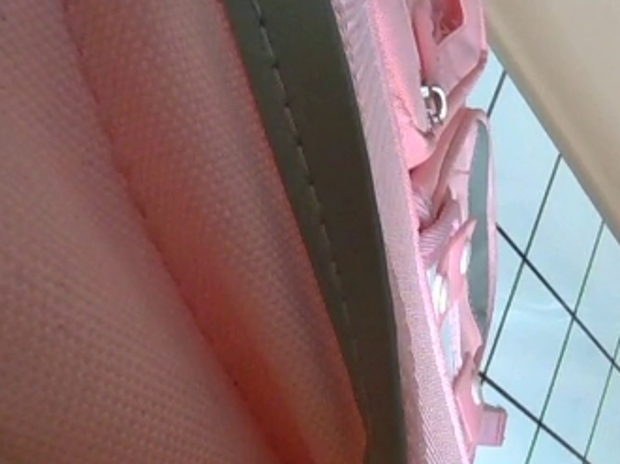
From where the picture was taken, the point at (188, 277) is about 8.2 cm away.
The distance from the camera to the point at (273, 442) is 8.6 cm.
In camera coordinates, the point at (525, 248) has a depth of 56.5 cm.
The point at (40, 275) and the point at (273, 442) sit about 3.3 cm from each other.
